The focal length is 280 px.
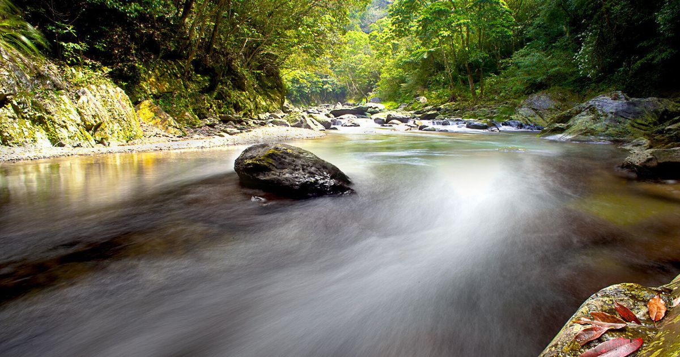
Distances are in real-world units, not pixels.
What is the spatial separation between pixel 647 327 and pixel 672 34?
1227cm

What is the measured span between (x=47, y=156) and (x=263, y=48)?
40.3 feet

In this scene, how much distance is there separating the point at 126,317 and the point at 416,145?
838 centimetres

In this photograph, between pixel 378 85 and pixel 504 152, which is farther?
pixel 378 85

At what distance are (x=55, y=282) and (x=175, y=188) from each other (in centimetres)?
222

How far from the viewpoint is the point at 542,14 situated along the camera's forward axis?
1623cm

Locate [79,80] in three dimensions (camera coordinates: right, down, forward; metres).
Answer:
(-6.45, -2.42, 7.02)

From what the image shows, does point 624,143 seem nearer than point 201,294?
No

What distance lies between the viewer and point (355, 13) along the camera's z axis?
49.6 m

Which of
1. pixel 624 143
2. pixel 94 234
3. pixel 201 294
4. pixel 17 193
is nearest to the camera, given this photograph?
pixel 201 294

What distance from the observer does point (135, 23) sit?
32.1ft

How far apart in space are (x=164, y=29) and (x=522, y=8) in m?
23.0

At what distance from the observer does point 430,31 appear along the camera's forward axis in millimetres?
17781

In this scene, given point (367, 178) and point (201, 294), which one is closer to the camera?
point (201, 294)

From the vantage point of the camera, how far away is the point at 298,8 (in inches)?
513

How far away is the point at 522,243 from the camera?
97.4 inches

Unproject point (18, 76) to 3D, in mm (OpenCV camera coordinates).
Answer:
(-6568, -2081, 5805)

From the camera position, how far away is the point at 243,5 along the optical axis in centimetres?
1238

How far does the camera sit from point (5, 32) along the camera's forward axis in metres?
6.04

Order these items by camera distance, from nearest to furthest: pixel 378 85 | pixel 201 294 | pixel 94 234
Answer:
pixel 201 294, pixel 94 234, pixel 378 85

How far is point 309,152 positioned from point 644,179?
4.78 meters

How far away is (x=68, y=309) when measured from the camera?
5.31 feet

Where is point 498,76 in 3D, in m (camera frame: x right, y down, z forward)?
(10.93, -7.03, 19.50)
